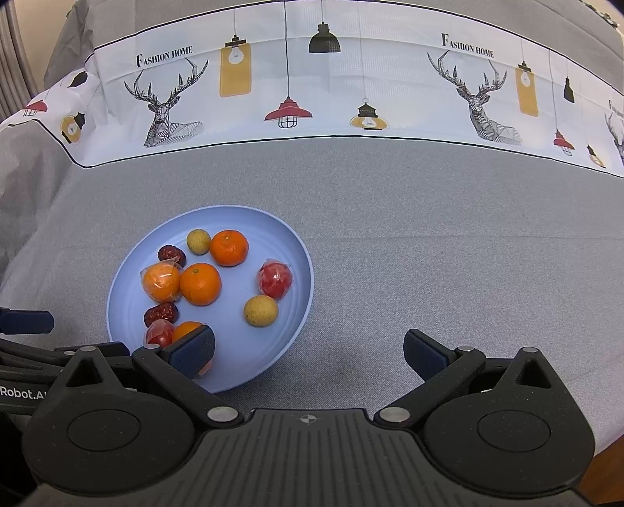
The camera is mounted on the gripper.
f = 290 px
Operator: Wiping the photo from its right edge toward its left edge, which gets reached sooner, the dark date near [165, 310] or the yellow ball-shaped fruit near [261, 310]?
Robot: the yellow ball-shaped fruit
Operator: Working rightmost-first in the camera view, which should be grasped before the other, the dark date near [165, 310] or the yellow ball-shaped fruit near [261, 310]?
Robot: the yellow ball-shaped fruit
